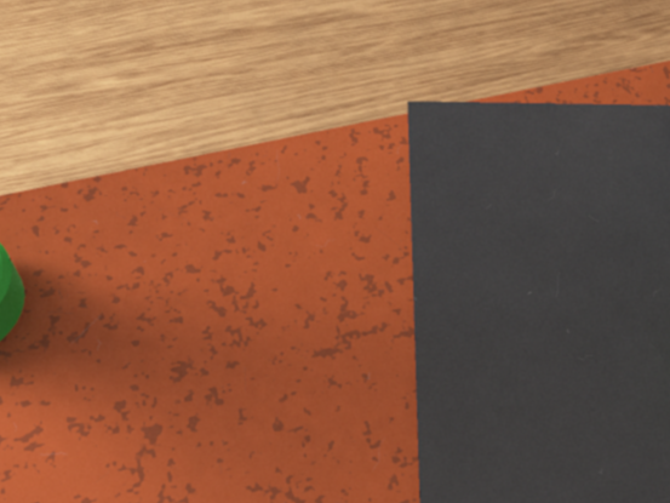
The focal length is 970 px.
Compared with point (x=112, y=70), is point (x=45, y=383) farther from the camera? no
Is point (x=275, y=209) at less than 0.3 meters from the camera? no
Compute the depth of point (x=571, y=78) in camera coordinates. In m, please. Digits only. 1.80
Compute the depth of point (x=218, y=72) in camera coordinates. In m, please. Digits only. 1.81
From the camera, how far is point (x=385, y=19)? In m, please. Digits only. 1.88
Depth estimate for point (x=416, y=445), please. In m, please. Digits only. 0.54
